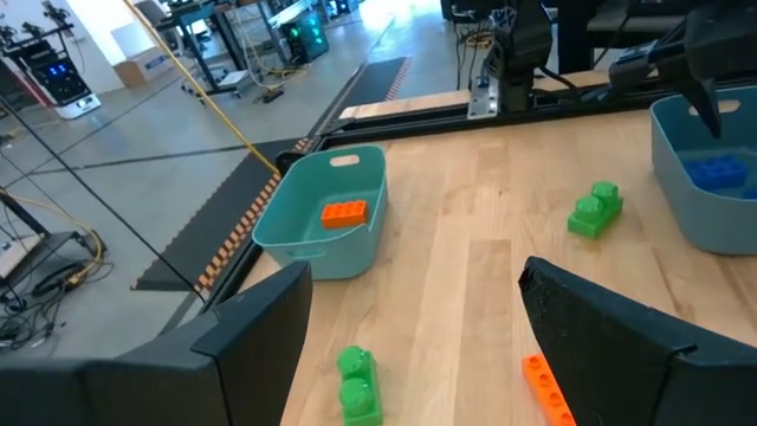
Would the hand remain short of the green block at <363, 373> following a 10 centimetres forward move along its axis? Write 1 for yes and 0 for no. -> 1
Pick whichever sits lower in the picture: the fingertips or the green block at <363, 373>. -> the green block at <363, 373>
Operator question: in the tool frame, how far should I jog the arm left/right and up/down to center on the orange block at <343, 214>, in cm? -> left 6.6, down 13.0
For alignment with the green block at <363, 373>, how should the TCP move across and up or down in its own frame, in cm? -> left 2.7, down 19.0
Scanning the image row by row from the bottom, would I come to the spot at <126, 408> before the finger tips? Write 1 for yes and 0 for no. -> 1
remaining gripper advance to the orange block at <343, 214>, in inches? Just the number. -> 16.6
